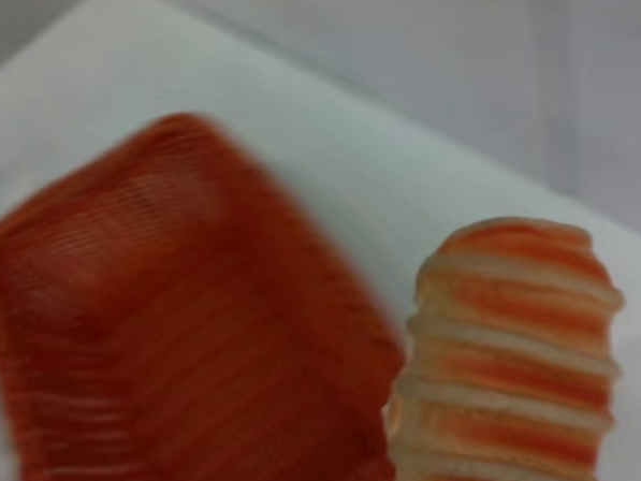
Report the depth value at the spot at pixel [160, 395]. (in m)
0.466 meters
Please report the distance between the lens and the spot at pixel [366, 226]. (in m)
0.487 meters
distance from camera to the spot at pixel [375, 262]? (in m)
0.470 meters
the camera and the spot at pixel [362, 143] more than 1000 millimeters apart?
no
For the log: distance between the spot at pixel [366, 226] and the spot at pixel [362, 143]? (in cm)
8.0 centimeters
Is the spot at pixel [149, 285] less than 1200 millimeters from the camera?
yes
